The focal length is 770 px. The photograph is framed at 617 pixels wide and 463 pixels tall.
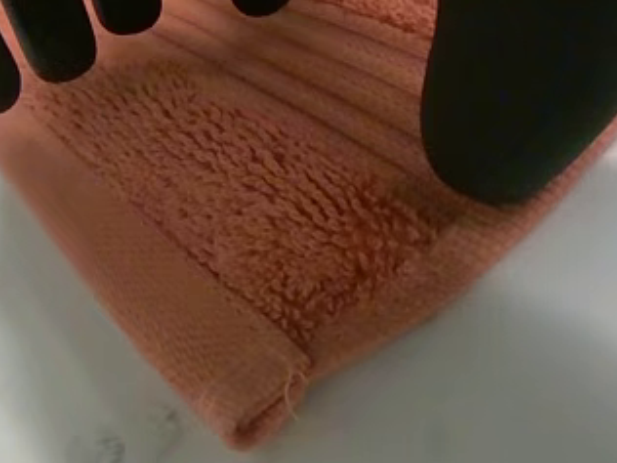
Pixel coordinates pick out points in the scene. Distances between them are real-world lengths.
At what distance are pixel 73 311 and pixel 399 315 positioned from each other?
60mm

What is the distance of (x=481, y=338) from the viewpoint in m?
0.10

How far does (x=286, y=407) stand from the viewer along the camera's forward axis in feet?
0.35

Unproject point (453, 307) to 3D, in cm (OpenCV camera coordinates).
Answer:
(1.9, 1.0, 10.8)

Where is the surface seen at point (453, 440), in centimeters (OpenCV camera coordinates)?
(1.7, 2.5, 9.7)

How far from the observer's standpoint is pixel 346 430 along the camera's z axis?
102 millimetres

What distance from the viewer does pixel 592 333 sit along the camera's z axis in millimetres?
100

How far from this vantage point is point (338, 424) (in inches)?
4.05

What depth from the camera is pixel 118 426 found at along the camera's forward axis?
0.12 m

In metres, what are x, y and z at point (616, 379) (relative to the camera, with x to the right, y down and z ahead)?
(0.035, 0.017, 0.096)

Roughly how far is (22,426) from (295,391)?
48mm

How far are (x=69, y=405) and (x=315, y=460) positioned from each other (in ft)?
0.14

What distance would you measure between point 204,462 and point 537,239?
55 mm

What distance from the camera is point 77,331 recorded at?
0.13m

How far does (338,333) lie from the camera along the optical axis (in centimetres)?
11.0

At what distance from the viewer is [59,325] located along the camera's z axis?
13.4 cm
